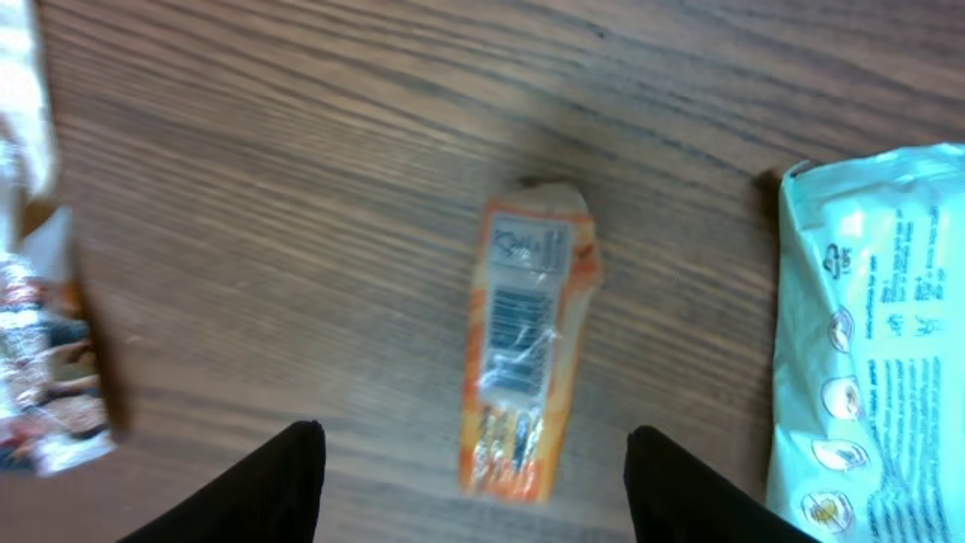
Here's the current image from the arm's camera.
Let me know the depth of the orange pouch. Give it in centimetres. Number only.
10.6
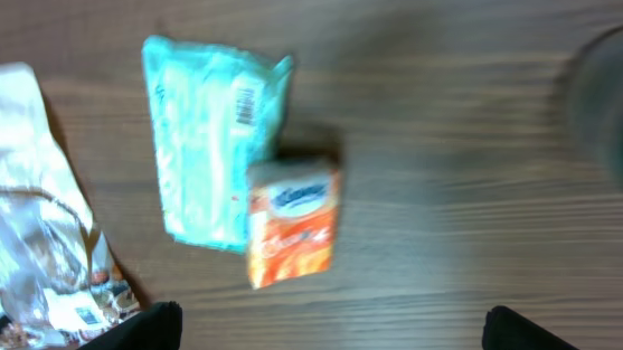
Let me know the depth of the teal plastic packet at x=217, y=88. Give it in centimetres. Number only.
19.4
